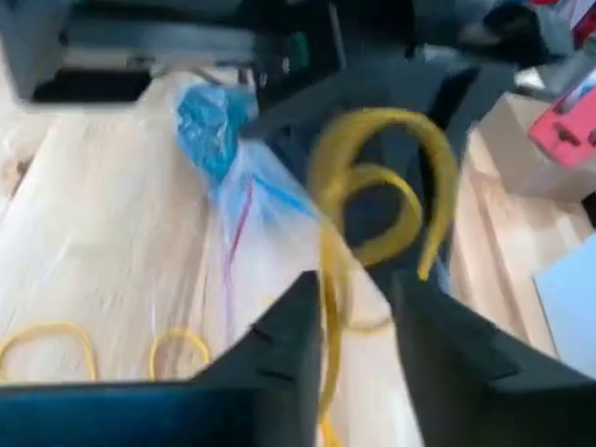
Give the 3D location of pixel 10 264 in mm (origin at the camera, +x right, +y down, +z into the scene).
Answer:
(-172, 25, 271)

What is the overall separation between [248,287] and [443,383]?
0.240m

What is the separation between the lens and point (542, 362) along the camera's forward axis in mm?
63

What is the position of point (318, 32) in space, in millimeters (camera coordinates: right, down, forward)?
(5, -44, 101)

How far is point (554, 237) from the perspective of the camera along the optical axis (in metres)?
0.436

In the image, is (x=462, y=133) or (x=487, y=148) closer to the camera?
(x=462, y=133)

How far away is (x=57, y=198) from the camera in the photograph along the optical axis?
304 mm

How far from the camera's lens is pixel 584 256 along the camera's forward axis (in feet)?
1.125

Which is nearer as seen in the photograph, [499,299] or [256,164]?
[256,164]

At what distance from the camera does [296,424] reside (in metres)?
0.066

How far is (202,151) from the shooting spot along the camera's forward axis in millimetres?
323

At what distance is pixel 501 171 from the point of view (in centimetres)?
46.7

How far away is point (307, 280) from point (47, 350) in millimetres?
214

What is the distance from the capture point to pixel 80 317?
0.866ft

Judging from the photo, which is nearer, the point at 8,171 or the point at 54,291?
the point at 54,291

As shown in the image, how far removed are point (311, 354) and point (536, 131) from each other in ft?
1.430

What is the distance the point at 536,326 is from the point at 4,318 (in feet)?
1.255

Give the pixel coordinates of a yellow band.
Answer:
(381, 185)
